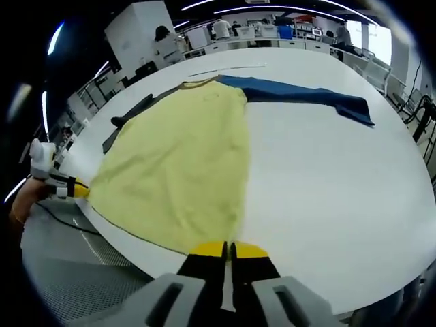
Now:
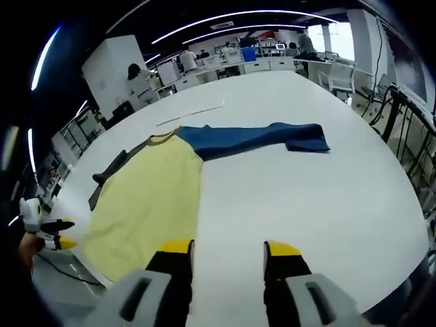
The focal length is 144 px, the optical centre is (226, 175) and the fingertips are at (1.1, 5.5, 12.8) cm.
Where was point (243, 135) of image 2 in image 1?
[292, 89]
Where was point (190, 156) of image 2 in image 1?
[235, 94]
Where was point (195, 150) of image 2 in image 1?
[242, 88]
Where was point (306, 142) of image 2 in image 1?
[354, 112]
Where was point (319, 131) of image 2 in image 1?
[365, 105]
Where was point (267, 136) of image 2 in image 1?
[317, 95]
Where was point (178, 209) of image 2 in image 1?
[219, 143]
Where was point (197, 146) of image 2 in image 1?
[244, 87]
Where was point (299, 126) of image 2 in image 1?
[347, 96]
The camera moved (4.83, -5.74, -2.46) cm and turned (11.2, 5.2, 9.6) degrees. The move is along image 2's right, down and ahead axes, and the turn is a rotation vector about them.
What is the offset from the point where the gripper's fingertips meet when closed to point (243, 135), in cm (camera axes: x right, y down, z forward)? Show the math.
Same point in image 1: (292, 89)
Lens distortion: too large to triangulate
Depth ≈ 29.4 cm
Right of the camera ≈ 3.7 cm
Down from the camera ≈ -8.3 cm
Offset = (right, down, depth) - fingertips = (3.7, -8.3, 29.4) - (1.1, 5.5, 12.8) = (2.6, -13.8, 16.6) cm
If I closed now, would that point be between the fingertips? no
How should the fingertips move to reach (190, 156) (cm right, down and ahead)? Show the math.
Same point in image 1: (235, 94)
Lens distortion: too large to triangulate
Depth ≈ 28.4 cm
Right of the camera = (x - centre x) × depth / focal length = (190 - 226) × 28.4 / 144 = -7.1 cm
Down from the camera = (y - centre y) × depth / focal length = (156 - 175) × 28.4 / 144 = -3.7 cm
Offset = (right, down, depth) - fingertips = (-7.1, -3.7, 28.4) - (1.1, 5.5, 12.8) = (-8.2, -9.2, 15.6) cm
If I closed now, would that point be between the fingertips? no
